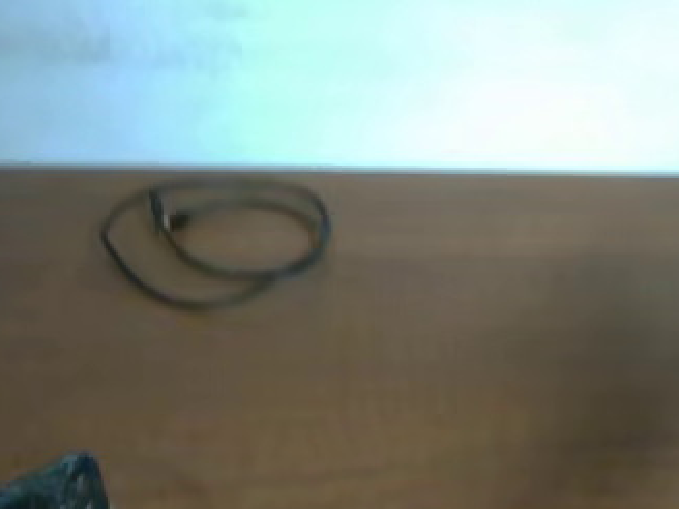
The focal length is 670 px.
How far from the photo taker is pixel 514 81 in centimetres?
69.7

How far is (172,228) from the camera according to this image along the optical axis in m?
0.66

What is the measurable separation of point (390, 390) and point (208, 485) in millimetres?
146

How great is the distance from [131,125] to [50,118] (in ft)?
0.24

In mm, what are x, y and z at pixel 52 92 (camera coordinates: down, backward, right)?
(-156, -692, -270)

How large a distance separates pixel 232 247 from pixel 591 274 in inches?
13.44

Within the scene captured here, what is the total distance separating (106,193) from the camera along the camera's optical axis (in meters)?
0.70

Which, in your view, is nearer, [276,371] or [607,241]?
[276,371]

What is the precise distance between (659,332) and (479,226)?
20.7 cm

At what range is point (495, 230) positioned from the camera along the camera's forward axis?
2.218 ft

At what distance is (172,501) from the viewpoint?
1.452ft

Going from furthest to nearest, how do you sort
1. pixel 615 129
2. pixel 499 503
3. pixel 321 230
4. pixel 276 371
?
pixel 615 129
pixel 321 230
pixel 276 371
pixel 499 503

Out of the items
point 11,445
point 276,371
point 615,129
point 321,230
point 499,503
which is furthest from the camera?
point 615,129

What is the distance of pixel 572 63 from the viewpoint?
68.5 centimetres

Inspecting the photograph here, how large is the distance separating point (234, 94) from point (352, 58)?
0.405 ft

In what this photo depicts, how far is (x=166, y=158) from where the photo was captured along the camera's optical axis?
74.1cm

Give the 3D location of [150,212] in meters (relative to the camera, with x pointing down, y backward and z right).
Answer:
(-0.041, -0.681, -0.178)

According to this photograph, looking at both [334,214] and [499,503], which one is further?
[334,214]

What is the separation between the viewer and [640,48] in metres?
0.68

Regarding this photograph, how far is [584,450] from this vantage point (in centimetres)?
47.1

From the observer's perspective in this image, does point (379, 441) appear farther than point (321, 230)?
No

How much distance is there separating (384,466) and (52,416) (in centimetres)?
23.0

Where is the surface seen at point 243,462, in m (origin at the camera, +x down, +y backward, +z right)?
(0.140, -0.465, -0.062)
